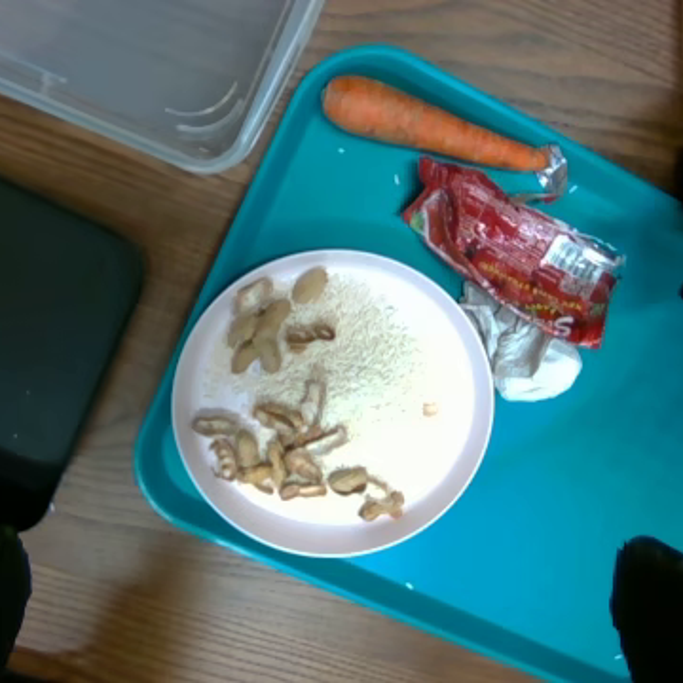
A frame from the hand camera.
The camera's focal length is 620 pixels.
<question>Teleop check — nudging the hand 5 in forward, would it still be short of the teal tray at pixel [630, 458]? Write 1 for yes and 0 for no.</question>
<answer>1</answer>
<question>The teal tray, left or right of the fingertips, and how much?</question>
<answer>Right by 7.8 in</answer>
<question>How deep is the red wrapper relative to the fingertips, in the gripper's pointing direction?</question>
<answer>10.4 in</answer>
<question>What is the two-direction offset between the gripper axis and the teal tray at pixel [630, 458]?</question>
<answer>Right by 7.8 in, down by 6.6 in</answer>
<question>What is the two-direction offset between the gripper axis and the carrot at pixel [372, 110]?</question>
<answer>Right by 1.0 in, up by 1.6 in</answer>
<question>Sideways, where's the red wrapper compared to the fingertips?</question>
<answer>Right by 4.9 in</answer>
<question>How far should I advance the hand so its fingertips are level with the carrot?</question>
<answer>10.6 in</answer>
